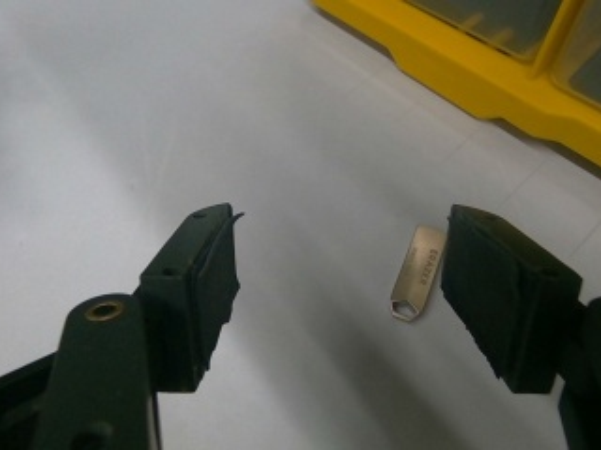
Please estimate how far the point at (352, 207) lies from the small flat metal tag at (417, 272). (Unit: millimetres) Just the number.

39

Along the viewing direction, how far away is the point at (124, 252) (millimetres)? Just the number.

174

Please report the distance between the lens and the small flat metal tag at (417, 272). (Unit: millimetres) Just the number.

151

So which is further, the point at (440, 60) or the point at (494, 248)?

point at (440, 60)

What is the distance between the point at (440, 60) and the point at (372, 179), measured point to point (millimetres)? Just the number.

60

